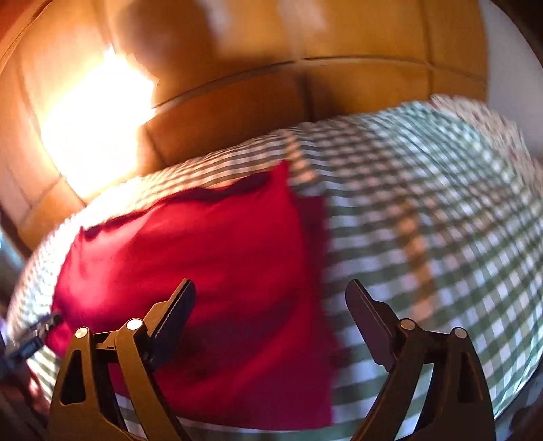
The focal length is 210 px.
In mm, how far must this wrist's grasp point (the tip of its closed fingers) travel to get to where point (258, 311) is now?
24

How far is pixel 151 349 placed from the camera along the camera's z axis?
0.062 meters

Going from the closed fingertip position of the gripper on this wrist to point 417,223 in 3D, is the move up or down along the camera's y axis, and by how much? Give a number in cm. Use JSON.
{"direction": "up", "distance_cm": 4.0}

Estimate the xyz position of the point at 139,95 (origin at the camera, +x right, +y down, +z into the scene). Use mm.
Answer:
(-309, -309, 344)

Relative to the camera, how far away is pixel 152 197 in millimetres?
331

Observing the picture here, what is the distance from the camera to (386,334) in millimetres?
64

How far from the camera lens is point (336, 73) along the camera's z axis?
364mm

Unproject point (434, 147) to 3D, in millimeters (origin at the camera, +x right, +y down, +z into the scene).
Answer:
(286, -142, 268)

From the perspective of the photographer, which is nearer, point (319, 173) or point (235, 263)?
point (235, 263)

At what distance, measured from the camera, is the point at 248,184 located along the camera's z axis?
240 millimetres

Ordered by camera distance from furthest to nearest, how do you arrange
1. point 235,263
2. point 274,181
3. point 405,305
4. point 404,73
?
1. point 404,73
2. point 274,181
3. point 235,263
4. point 405,305

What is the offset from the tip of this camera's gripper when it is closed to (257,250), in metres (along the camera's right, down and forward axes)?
(-0.014, -0.018, 0.045)

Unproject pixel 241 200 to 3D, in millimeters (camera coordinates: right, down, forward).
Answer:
(-33, -29, 224)

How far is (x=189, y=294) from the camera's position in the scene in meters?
0.107

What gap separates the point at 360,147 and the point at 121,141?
0.565 m

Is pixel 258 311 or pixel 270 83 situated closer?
pixel 258 311

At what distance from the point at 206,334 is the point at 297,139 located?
316mm

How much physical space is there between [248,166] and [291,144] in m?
0.082

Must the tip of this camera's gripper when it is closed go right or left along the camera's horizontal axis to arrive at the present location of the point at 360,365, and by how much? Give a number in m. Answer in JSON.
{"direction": "right", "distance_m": 0.058}

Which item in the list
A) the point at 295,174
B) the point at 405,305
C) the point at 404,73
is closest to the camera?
the point at 405,305

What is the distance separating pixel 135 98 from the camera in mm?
346

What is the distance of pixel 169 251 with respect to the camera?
0.190 meters

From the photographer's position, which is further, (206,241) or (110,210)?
(110,210)

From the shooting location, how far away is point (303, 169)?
0.275 m

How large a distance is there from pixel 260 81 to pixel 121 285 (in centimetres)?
44.7

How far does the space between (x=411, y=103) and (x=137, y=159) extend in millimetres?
738

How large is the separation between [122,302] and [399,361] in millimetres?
215
